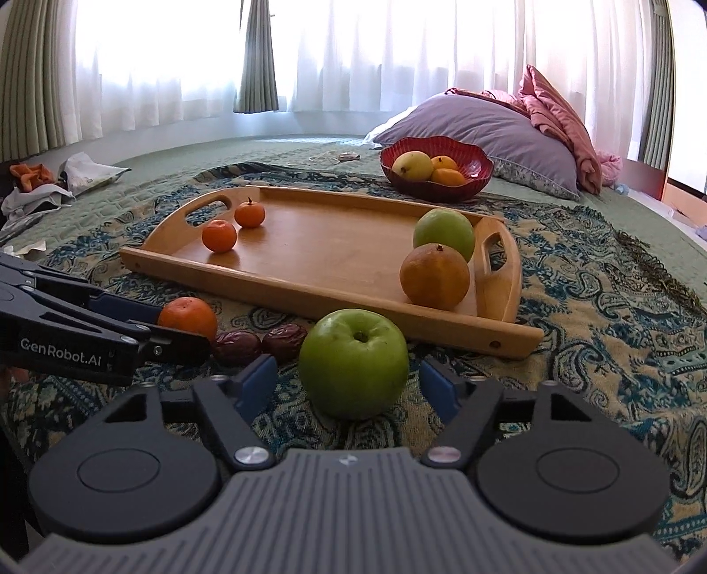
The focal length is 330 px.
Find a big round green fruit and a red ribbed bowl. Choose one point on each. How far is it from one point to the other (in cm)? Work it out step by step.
Big round green fruit: at (354, 363), depth ~ 14.2 cm
Red ribbed bowl: at (475, 164), depth ~ 57.2 cm
Difference across the image ~ 35.3 cm
Depth difference = 57.2 - 14.2 = 43.0 cm
Distance = sqrt(difference across the image**2 + depth difference**2) = sqrt(35.3**2 + 43.0**2) = 55.6 cm
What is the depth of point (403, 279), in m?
0.231
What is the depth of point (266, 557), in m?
0.032
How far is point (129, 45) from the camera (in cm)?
82.3
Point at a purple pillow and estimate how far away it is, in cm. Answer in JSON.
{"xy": [529, 158], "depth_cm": 74.9}
